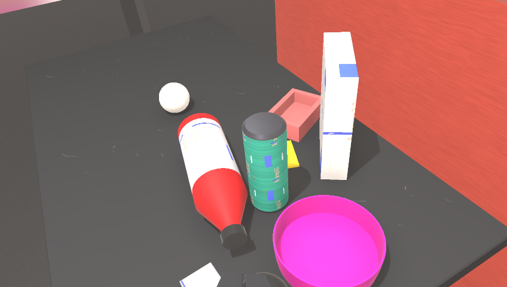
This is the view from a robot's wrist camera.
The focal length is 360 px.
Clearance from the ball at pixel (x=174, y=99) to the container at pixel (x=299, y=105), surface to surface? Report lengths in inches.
6.2 in
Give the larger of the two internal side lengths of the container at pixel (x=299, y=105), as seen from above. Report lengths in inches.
3.2 in
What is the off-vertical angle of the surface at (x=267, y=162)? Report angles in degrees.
0 degrees
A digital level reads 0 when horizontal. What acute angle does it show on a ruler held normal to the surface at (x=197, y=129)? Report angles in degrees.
81 degrees
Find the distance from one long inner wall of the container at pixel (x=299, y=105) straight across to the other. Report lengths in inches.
1.9 in
